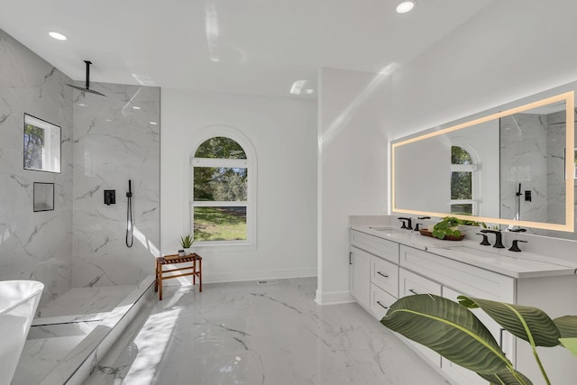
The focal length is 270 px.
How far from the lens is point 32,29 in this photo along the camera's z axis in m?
2.46

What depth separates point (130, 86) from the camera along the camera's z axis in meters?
3.75

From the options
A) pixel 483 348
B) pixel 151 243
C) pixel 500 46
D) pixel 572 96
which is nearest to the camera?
pixel 483 348

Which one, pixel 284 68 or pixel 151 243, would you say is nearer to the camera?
pixel 284 68

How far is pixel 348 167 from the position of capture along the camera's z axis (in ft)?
10.9

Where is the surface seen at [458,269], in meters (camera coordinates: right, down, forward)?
(1.10, 0.50, 1.78)

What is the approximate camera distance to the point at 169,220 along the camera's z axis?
12.7 ft

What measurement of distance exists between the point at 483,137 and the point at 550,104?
1.66 feet

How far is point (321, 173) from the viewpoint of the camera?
3.24m

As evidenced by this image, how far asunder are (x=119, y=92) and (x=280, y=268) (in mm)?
3366

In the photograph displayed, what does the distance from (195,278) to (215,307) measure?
0.92m

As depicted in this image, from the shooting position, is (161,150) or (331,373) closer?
(331,373)

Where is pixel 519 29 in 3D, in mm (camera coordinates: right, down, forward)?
(1655, -1168, 1960)

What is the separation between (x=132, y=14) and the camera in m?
2.28

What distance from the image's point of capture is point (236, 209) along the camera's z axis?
418 centimetres

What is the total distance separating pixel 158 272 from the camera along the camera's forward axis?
3426 mm

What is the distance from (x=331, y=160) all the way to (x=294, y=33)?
4.56ft

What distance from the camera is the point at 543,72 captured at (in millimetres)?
1826

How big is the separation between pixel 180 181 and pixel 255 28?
2327 mm

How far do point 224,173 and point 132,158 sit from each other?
1.25 m

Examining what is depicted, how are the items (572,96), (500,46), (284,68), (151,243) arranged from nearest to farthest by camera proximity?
(572,96) < (500,46) < (284,68) < (151,243)

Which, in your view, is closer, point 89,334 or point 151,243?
point 89,334

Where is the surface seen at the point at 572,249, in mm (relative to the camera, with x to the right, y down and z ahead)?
(1683, 337, 1625)
